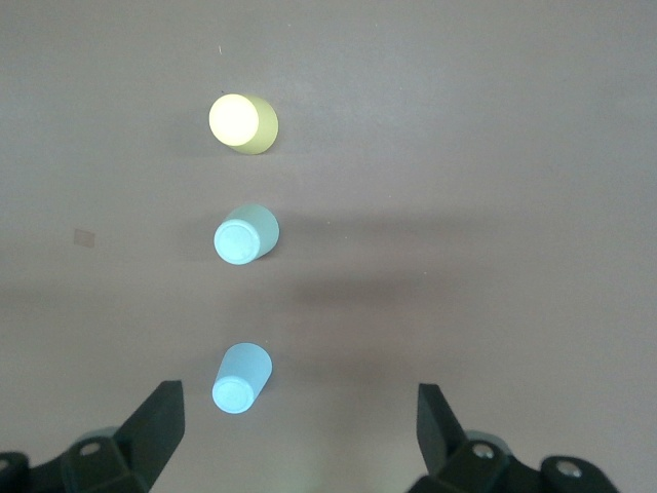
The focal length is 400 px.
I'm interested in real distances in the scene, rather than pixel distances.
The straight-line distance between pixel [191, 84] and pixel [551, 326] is 60.5 centimeters.
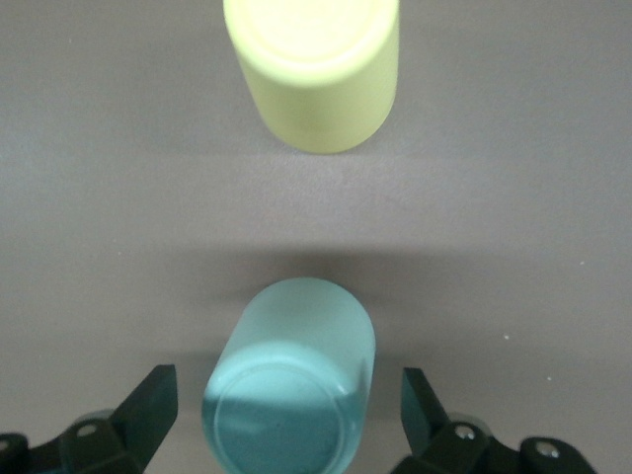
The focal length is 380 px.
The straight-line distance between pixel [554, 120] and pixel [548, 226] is 5.4 centimeters.
